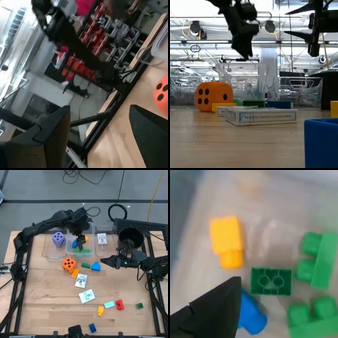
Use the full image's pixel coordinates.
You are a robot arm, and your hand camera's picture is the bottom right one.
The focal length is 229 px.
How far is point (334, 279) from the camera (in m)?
0.277
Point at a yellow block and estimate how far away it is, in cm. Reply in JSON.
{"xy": [227, 241], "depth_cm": 25.3}
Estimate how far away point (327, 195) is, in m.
0.284
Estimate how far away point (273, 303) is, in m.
0.278
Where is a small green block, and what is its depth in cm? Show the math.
Pixel: (271, 282)
Edges: (251, 280), (292, 282)
Span in pixels = sqrt((292 - 251)**2 + (282 - 280)**2) = 41 px
Real span ~ 4.4 cm
Distance = focal length * real span / span in pixels = 229 * 4.4 / 41 = 24.6 cm
